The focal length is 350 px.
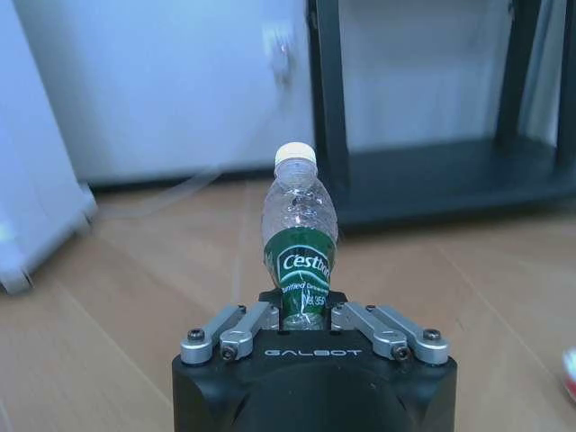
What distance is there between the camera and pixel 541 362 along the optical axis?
1.428 ft

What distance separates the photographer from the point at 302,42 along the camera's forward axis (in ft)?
3.134

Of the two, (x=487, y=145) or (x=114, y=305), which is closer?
(x=114, y=305)

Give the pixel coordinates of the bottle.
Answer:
(300,235)

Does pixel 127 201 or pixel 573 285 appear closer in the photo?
pixel 573 285

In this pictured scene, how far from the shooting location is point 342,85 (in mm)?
726

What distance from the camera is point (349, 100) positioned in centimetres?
102.9

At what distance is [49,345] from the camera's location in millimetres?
543

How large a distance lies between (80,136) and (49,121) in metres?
0.293

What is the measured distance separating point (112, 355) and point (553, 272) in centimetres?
71.8

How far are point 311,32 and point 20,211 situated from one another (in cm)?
72.3

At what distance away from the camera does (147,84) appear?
3.246 ft

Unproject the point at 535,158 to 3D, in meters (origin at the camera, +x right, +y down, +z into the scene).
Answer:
(0.613, -0.143, 0.843)

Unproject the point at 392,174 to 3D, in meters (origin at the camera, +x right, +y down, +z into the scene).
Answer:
(0.264, -0.105, 0.844)

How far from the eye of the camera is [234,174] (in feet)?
3.600

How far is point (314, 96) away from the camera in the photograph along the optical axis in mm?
899

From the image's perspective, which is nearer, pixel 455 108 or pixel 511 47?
pixel 511 47

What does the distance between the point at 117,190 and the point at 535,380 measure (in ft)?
3.645
